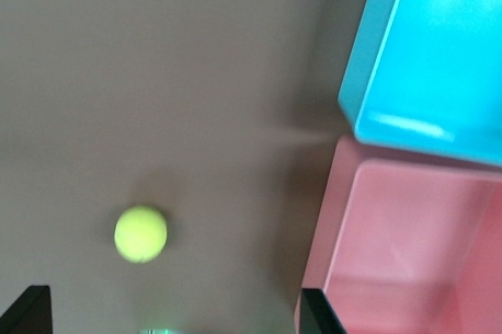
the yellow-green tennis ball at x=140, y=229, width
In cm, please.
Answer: 6.4 centimetres
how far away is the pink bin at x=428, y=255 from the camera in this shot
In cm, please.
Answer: 59.8 centimetres
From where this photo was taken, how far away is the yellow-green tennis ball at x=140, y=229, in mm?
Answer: 533 millimetres
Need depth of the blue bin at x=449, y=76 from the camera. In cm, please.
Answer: 50.4 centimetres
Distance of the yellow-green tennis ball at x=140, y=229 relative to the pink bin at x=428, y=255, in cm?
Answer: 40.5 centimetres
